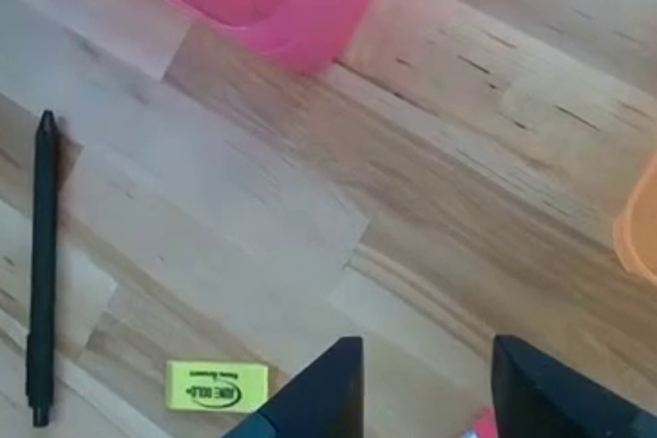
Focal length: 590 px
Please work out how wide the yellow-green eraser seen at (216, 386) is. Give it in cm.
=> 2.1 cm
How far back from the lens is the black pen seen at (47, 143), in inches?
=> 10.7 in
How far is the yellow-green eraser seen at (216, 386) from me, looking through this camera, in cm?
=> 25.0 cm
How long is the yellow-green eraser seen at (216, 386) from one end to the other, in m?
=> 0.045 m
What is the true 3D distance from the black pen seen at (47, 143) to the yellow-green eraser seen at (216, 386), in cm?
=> 13.9 cm
